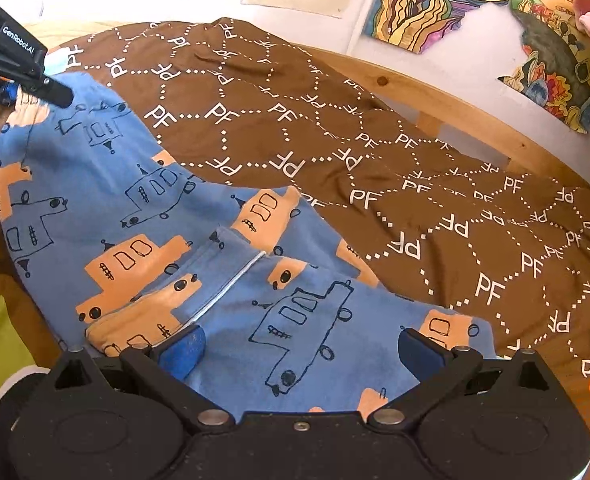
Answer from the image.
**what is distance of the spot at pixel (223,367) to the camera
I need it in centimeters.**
13.1 centimeters, roughly.

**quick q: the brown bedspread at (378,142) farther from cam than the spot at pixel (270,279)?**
Yes

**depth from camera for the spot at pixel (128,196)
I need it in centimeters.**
Approximately 21.9 centimeters.

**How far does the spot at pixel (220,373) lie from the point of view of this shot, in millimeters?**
Maybe 128 millimeters.

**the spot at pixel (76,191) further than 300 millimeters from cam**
No

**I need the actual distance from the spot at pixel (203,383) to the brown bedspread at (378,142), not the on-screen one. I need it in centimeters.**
I get 41.3 centimeters.

